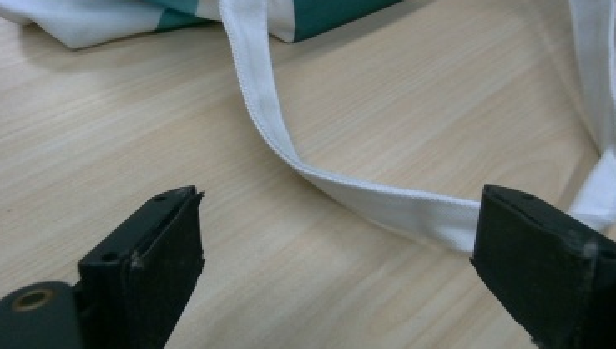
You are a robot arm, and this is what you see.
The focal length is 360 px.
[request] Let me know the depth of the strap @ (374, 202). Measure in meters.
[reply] Looks like 0.164m.
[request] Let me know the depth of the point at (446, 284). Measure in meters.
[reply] Looks like 0.157m.
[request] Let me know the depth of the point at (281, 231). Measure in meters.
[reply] Looks like 0.161m.
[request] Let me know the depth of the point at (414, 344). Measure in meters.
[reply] Looks like 0.140m.
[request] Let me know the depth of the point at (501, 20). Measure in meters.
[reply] Looks like 0.284m.
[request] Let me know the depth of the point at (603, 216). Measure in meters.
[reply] Looks like 0.180m.
